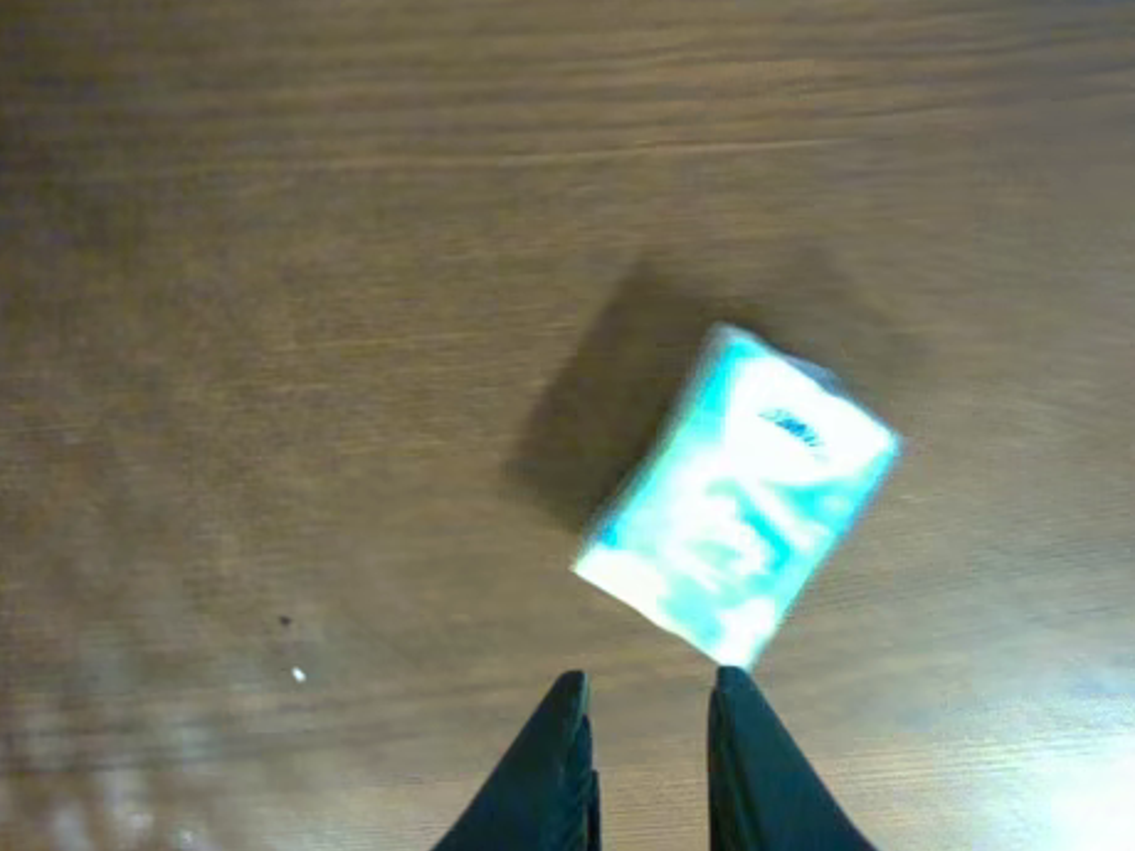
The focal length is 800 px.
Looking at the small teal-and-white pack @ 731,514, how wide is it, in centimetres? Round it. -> ~5 centimetres
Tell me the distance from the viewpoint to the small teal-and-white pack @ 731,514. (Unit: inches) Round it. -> ~8 inches
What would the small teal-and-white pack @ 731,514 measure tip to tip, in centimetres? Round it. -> ~8 centimetres
